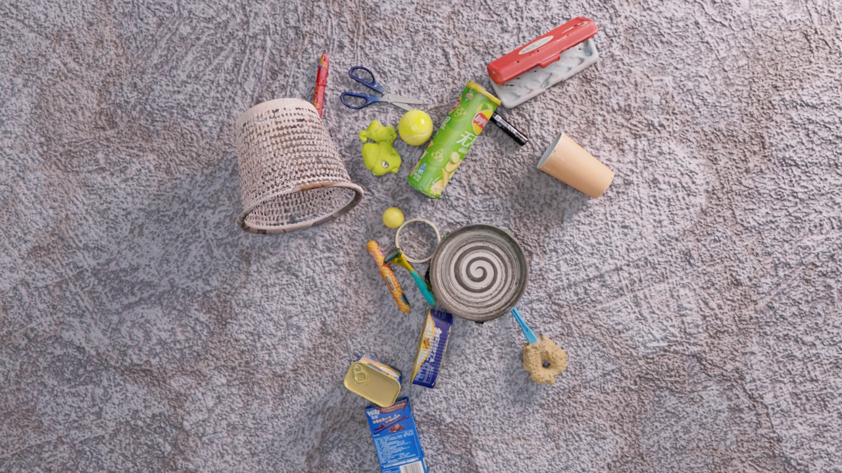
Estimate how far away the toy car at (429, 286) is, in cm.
113.7
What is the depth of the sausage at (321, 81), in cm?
115.9
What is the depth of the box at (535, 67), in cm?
110.7
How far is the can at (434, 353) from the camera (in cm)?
113.3
